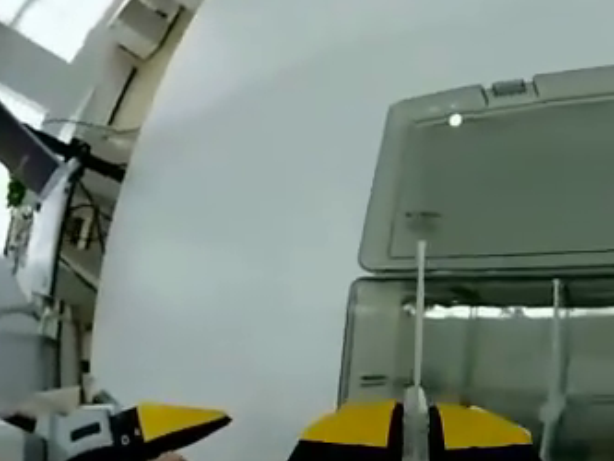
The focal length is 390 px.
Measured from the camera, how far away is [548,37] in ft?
0.70

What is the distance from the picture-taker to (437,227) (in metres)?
0.20

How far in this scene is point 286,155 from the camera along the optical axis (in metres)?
0.36

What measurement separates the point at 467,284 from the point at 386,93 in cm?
18.7

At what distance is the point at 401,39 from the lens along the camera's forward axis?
0.31 meters

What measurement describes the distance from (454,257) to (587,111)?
0.11 metres

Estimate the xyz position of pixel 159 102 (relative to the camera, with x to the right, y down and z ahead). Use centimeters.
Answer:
(-31.0, -24.7, 71.9)

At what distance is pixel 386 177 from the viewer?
0.23 metres

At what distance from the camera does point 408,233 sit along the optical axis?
0.21 metres

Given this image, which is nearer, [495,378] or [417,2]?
[495,378]

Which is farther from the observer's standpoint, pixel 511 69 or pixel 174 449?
pixel 511 69

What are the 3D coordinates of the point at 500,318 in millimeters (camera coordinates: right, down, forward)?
(103, 49, 189)

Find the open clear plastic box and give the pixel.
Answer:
(507, 369)

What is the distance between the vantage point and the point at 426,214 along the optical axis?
0.21 meters

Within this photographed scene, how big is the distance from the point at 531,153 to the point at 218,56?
544mm

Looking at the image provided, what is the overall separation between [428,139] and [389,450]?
0.20 meters

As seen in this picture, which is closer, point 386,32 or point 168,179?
point 386,32

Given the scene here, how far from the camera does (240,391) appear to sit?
12.56 inches
